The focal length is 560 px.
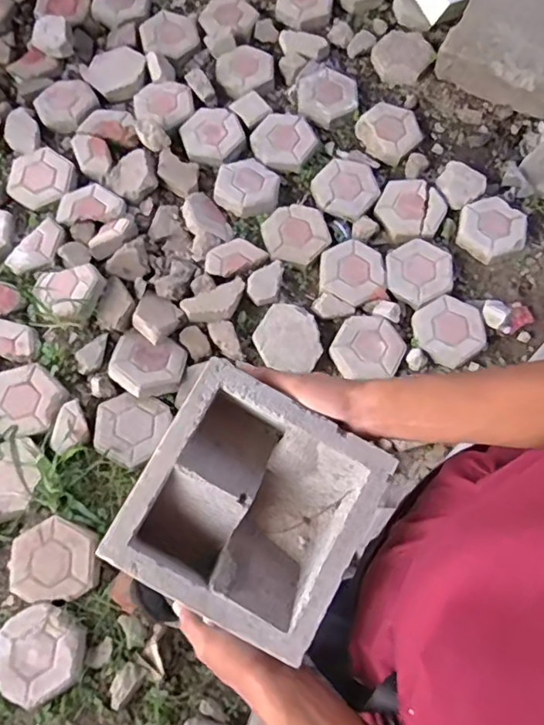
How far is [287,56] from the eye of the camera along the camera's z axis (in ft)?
6.284

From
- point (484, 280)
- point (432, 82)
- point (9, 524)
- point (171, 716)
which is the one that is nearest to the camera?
point (171, 716)

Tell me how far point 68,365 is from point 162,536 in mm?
1130

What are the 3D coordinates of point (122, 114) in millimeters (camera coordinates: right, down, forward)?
(-498, -825, 1851)

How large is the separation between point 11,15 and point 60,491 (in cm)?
170.9

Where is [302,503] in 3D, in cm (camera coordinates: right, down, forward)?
(2.9, 13.6, 53.7)

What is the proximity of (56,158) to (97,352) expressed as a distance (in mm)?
677

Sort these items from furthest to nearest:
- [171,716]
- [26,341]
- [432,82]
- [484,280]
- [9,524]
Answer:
1. [432,82]
2. [484,280]
3. [26,341]
4. [9,524]
5. [171,716]

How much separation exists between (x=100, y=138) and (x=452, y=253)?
1176mm

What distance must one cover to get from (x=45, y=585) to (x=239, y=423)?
1.013 meters

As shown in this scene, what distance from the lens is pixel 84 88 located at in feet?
6.137

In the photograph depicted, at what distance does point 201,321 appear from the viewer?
63.69 inches

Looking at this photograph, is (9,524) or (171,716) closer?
(171,716)

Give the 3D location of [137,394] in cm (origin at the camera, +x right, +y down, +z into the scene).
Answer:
(-36.7, 8.8, 151.9)

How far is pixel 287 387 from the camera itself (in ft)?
1.706

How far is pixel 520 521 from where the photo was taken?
30.9 centimetres

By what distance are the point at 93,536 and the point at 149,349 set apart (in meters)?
0.518

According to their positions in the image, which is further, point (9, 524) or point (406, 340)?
point (406, 340)

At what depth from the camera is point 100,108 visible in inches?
73.34

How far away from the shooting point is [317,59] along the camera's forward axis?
1919 millimetres

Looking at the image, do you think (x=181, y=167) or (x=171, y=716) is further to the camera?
(x=181, y=167)

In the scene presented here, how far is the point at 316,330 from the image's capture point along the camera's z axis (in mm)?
1615

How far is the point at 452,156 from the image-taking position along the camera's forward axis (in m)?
1.883
